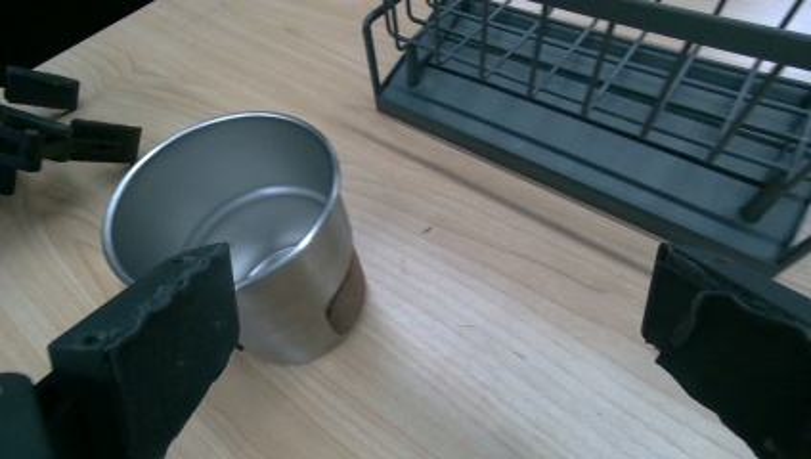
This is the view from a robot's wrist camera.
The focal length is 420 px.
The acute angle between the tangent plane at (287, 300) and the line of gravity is 6 deg.
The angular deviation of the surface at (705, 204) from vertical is 72 deg.
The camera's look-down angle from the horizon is 55 deg.
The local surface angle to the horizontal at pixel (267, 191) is 81 deg.
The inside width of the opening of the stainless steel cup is 0.08 m.
